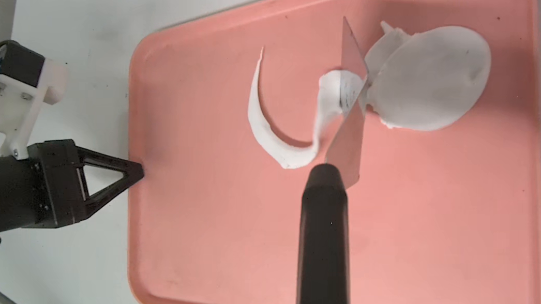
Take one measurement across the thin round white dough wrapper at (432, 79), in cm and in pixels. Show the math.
Real size: about 6.9 cm
Edge pixels: (402, 45), (463, 114)
Size in pixels = sqrt((463 - 402)^2 + (114 - 45)^2) = 92 px
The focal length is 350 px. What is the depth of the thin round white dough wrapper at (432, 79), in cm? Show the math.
Depth = focal length * real size / size in pixels = 350 * 6.9 / 92 = 26.2 cm
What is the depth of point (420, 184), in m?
0.261
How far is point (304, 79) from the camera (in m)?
0.303
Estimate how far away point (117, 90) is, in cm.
40.8
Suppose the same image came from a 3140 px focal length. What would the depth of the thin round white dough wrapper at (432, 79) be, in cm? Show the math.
Depth = focal length * real size / size in pixels = 3140 * 6.9 / 92 = 235.5 cm
